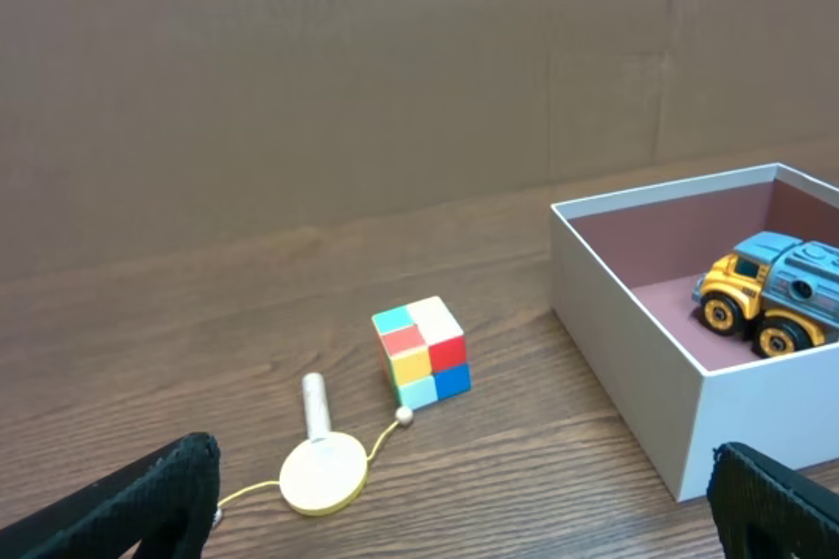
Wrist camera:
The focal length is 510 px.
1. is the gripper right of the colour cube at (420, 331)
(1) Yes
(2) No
1
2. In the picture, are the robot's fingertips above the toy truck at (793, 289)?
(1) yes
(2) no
2
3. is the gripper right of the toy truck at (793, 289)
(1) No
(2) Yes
1
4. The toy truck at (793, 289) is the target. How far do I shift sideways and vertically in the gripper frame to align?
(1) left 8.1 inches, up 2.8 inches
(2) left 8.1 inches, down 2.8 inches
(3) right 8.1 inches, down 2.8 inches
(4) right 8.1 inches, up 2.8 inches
3
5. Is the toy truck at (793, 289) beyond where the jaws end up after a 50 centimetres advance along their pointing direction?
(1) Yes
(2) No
2
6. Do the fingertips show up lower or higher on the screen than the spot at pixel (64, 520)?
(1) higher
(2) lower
1
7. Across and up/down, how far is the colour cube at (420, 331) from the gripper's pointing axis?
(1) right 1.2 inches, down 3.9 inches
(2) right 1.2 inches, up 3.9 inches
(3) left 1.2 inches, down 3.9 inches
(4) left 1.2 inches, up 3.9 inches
3
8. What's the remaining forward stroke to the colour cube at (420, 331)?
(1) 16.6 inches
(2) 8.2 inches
2
